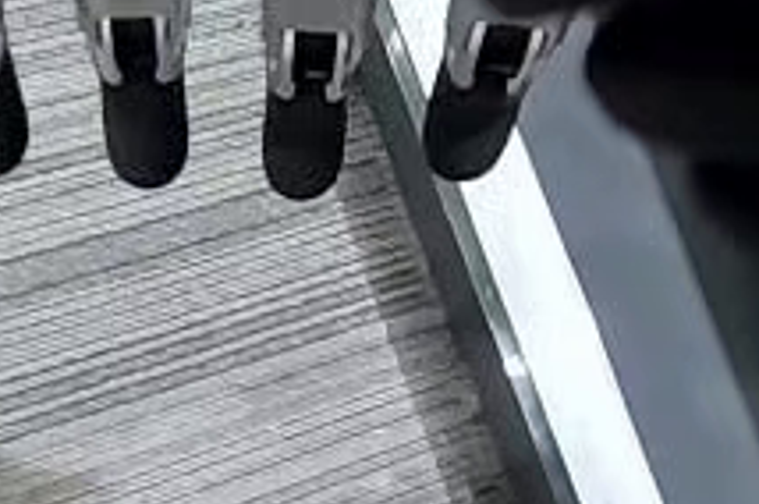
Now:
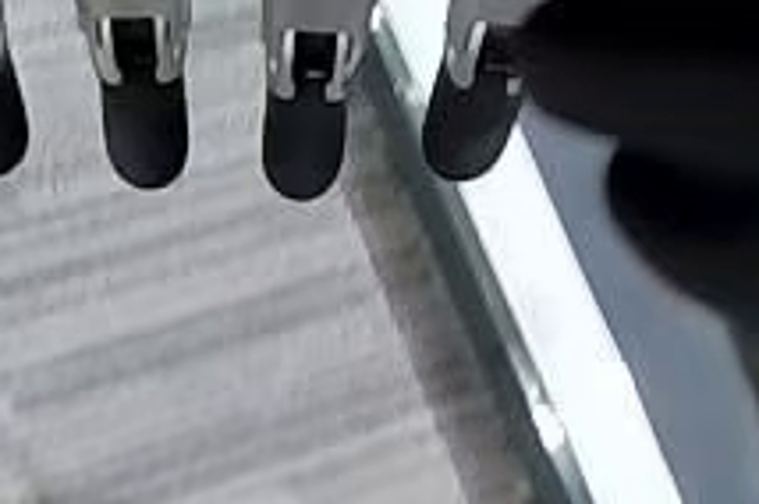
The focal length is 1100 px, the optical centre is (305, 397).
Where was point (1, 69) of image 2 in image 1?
on the gripper
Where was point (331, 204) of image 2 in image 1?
hidden
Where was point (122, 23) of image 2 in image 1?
on the gripper
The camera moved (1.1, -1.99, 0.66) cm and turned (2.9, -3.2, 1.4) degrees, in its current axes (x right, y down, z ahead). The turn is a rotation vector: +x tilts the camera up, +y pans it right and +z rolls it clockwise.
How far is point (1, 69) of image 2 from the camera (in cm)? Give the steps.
Match in image 1: it moves with the camera, so can't triangulate
Depth by eye ≈ 15.6 cm
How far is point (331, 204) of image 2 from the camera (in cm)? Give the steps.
Match in image 1: hidden, so can't triangulate
Depth by eye ≈ 67.5 cm
